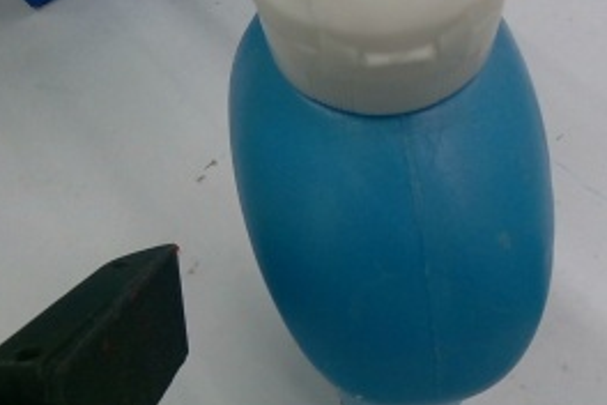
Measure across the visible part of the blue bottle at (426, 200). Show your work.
Actual size ≈ 4.9 cm
Endpoints: (240, 200), (552, 200)
Apparent size = 552 − 240 = 312 px
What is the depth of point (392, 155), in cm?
6.6
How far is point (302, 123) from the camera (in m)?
0.069
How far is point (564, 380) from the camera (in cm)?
21.6
